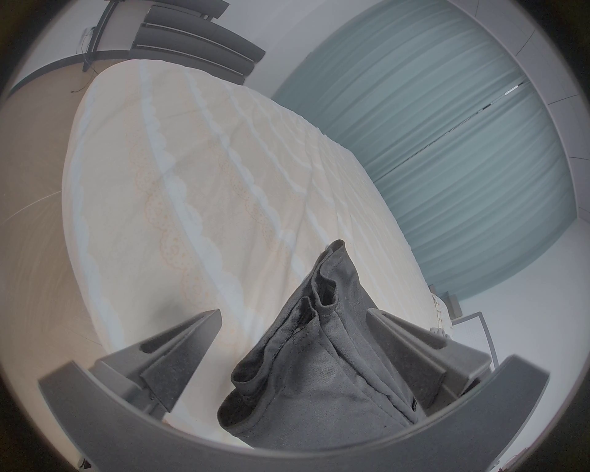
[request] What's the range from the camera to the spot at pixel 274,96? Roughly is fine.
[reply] 1549 millimeters.
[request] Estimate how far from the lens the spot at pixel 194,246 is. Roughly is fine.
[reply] 93 millimeters.
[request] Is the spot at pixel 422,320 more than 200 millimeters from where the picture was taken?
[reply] Yep.
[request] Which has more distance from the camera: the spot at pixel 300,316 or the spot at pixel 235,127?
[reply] The spot at pixel 235,127.
